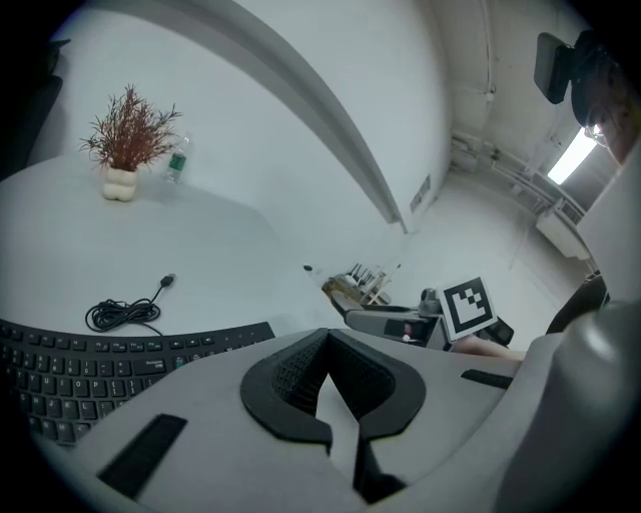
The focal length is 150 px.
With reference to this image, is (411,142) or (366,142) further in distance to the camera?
(411,142)

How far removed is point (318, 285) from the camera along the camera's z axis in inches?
72.83

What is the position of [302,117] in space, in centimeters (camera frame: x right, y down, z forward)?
(-11.4, -74.4, 64.6)

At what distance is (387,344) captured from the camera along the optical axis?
79 mm

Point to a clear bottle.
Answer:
(176,165)

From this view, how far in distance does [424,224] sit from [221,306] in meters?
2.974

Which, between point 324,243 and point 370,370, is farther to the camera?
point 324,243

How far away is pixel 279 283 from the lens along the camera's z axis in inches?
14.82

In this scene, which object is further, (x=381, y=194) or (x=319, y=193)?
(x=381, y=194)

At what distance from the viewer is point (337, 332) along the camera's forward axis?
0.101 m

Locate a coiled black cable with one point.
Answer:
[120,313]

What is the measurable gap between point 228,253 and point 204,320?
0.204 meters

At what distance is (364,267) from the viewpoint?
7.743 ft

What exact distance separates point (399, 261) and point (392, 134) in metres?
2.093

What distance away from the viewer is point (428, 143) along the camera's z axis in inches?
48.54

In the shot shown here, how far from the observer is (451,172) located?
2174 millimetres

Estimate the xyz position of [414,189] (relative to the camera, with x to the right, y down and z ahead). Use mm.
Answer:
(1111, -814, 1630)

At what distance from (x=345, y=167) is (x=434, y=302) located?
1.117 metres

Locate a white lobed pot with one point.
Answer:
(120, 184)

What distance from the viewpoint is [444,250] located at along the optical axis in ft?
6.916
